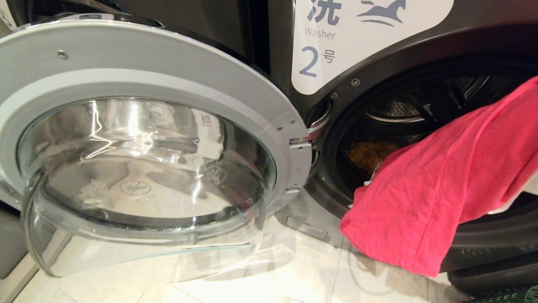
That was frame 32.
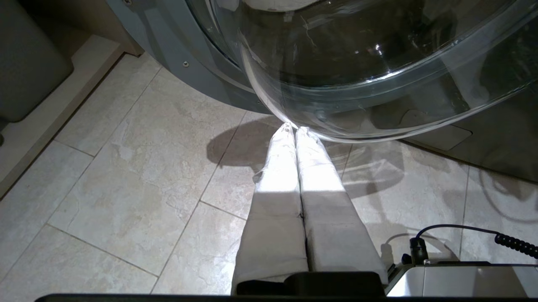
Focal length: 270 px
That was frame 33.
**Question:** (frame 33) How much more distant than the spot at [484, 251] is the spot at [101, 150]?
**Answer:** 153 mm

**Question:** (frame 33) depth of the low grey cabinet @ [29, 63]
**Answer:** 783 mm

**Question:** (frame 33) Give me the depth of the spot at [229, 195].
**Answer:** 793 mm

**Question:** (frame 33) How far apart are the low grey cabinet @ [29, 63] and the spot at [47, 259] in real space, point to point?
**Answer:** 564 mm

